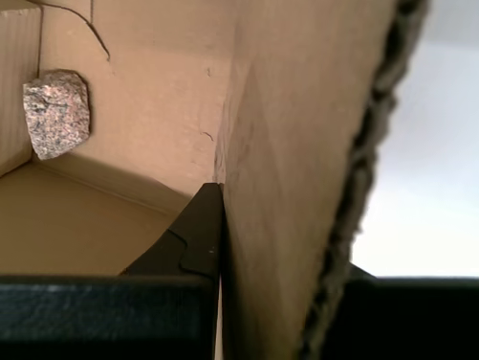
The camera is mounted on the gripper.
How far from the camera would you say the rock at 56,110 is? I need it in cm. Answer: Maybe 23.9cm.
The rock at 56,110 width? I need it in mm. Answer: Somewhere near 39mm.
